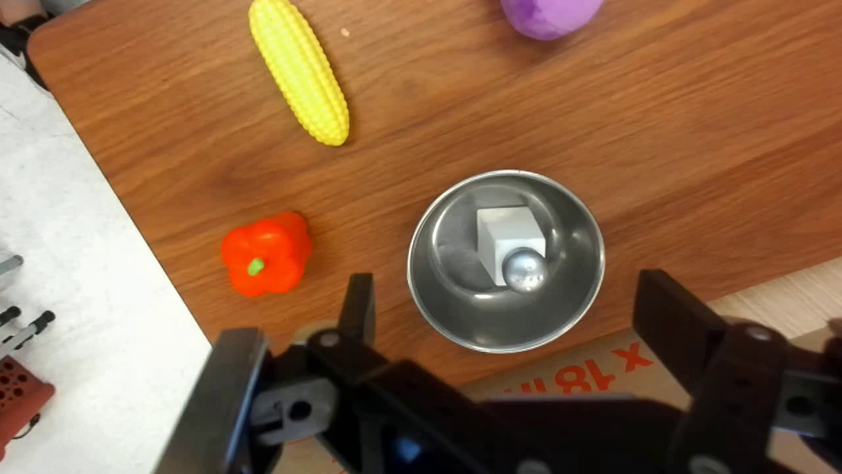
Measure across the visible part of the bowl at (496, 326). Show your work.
True size ≈ 12.6 cm
Edge pixels: (407, 261), (604, 261)
Size in the image = 604 − 407 = 197 px
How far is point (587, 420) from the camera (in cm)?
9.2
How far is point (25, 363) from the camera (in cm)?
126.1
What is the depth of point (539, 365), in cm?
38.1
